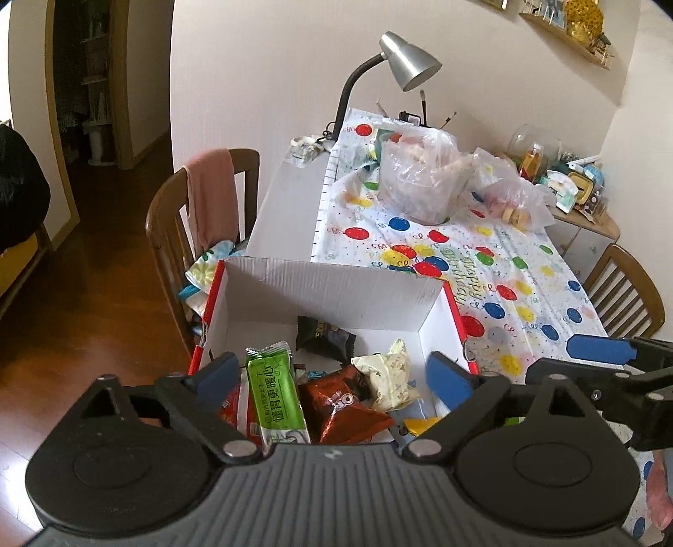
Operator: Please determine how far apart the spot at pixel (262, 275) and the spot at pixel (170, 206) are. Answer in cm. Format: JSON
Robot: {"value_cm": 38.6}
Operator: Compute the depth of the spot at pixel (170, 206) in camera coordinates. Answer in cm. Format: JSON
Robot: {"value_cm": 59.9}
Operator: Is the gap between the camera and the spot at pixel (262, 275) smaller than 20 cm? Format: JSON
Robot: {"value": false}
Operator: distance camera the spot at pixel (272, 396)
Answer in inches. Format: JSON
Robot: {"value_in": 11.1}
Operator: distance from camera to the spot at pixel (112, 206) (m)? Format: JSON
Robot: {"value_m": 1.752}
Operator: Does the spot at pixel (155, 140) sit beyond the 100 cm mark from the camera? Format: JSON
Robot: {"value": true}
